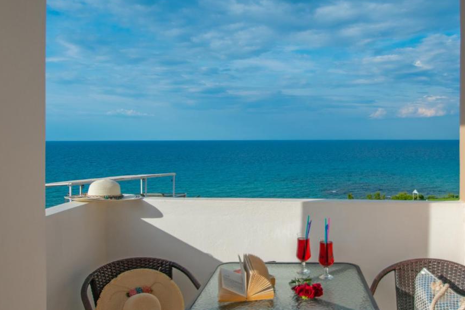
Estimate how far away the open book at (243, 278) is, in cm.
169.2
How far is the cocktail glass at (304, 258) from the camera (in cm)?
192.7
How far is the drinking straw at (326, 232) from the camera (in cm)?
192.8
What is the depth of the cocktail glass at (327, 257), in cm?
192.0
